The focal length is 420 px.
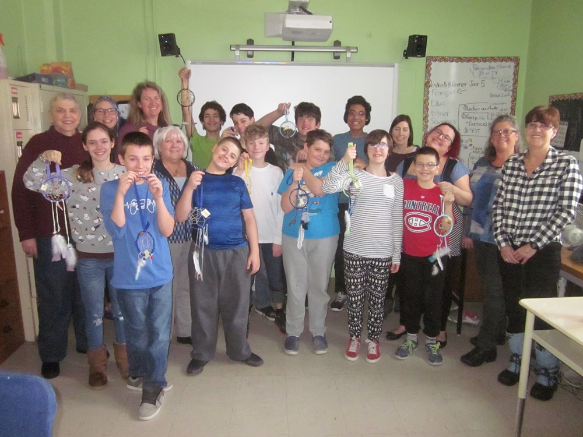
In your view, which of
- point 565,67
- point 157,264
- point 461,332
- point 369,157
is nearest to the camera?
point 157,264

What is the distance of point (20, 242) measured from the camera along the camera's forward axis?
2.80 metres

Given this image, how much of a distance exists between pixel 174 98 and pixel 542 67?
3607mm

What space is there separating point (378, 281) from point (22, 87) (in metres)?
2.68

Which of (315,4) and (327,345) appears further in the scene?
(315,4)

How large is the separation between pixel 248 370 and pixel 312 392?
17.2 inches

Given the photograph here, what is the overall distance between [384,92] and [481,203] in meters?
1.99

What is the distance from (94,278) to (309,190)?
1281 millimetres

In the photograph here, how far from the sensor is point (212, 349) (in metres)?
2.50

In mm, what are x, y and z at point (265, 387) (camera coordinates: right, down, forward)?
(-149, 967, 2377)

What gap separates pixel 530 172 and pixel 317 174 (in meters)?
1.15

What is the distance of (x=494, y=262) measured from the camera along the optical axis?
2.50 meters

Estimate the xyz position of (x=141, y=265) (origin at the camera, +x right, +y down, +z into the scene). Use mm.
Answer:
(-723, 227, 2008)

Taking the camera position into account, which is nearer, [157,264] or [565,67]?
[157,264]

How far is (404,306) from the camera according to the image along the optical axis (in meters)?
2.67

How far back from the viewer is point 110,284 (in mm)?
2203

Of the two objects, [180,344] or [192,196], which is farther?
[180,344]

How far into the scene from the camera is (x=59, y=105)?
7.78ft

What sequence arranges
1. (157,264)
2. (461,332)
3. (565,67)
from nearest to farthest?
(157,264) < (461,332) < (565,67)

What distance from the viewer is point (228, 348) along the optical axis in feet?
8.42

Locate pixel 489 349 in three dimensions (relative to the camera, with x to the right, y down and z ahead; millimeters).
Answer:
(1252, 828, 2625)

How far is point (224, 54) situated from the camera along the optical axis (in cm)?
410

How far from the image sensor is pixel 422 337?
2959mm
